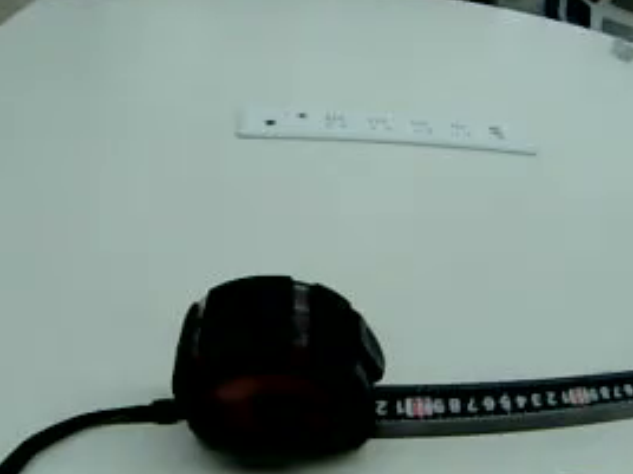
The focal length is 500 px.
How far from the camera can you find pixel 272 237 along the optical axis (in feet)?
1.126

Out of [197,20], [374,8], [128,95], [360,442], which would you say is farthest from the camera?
[374,8]

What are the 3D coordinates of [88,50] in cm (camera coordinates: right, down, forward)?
(-30.4, -25.1, 59.1)

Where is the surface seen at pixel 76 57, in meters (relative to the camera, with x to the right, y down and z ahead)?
(-0.309, -0.234, 0.569)

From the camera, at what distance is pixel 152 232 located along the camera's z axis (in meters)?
0.337

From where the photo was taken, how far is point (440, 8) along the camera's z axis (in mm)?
877

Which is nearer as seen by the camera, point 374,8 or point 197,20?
point 197,20

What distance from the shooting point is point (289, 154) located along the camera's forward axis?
1.394 feet

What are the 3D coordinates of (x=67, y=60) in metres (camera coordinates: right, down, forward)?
(-0.322, -0.231, 0.566)

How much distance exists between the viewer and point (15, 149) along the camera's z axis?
403 mm

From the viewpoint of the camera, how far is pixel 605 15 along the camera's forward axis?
2.390m

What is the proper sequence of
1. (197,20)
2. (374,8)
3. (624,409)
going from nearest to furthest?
(624,409) < (197,20) < (374,8)

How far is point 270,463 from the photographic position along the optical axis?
223mm

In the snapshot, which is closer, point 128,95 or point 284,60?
point 128,95

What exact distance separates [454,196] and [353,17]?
1.568 ft

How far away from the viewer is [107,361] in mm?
256

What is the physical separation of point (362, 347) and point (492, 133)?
1.217 feet

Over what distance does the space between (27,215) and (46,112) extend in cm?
17.8

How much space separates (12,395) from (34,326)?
49 millimetres

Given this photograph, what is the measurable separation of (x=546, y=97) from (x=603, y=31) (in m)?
2.579

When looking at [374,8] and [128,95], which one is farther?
[374,8]

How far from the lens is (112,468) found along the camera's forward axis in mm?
211

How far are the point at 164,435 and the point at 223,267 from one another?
121 mm
